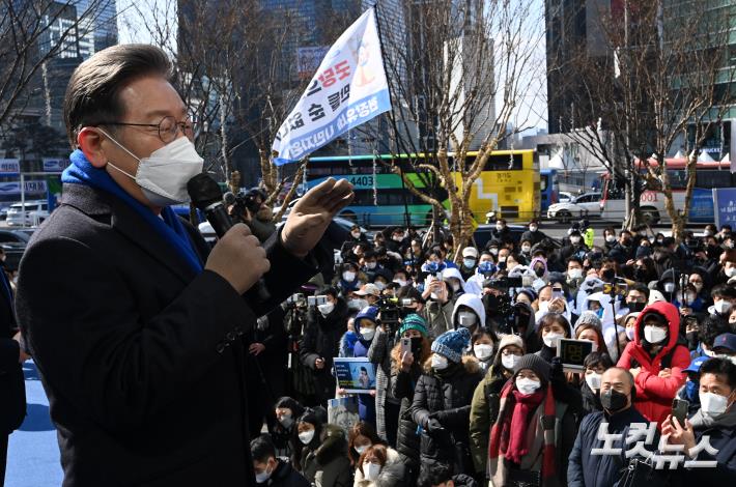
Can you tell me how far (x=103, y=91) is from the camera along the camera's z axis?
1555 mm

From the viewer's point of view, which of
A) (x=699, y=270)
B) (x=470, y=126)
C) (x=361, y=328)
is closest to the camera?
(x=361, y=328)

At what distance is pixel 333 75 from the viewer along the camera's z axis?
366 inches

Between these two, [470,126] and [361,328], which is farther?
[470,126]

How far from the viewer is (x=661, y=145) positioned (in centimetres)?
2100

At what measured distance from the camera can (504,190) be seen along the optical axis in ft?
107

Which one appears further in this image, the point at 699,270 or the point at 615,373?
the point at 699,270

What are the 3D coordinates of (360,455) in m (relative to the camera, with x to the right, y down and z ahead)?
(-0.05, 1.49, 6.14)

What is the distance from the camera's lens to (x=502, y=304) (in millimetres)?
8125

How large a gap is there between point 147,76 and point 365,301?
844 centimetres

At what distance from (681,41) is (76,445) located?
67.9ft

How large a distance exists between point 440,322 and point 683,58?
14333 mm

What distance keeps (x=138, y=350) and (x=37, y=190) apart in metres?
44.6

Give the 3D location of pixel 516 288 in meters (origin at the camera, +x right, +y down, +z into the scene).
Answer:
(1.75, 0.53, 10.30)

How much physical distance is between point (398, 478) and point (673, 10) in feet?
62.5

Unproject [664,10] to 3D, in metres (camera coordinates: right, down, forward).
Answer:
(7.20, -5.64, 21.22)

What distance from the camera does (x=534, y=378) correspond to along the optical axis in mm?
5434

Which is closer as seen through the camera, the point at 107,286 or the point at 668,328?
the point at 107,286

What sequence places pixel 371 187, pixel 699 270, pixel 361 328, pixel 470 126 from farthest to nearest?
pixel 371 187
pixel 470 126
pixel 699 270
pixel 361 328

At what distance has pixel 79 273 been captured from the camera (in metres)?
1.42

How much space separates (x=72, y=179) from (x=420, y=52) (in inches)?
634

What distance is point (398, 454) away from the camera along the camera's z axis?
610 centimetres

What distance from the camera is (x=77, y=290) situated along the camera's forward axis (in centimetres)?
140
